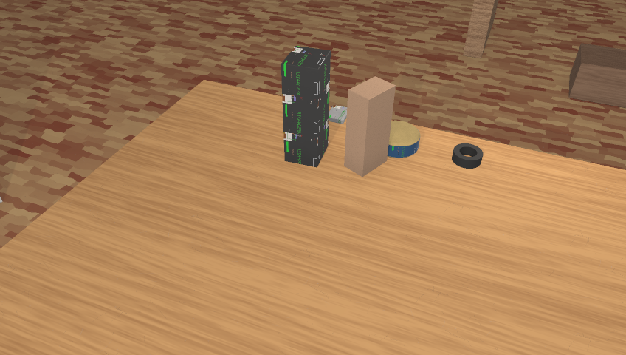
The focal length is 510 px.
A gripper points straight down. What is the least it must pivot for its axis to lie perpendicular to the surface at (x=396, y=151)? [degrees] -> Approximately 90 deg
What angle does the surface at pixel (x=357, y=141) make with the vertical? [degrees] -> Approximately 0 deg
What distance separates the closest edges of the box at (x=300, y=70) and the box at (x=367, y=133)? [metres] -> Approximately 0.046m
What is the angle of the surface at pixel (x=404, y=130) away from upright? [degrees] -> Approximately 90 deg
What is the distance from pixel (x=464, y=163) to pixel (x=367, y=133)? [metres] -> Approximately 0.204m
